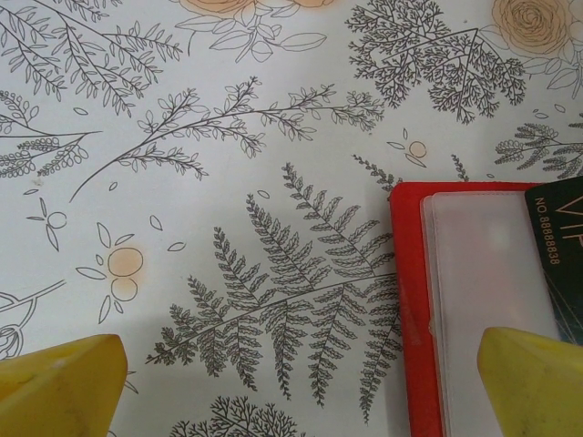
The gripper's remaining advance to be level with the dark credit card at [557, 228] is 45 mm.
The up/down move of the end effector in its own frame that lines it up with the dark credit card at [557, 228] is 12 mm up.
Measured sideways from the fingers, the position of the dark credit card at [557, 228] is 94 mm right.
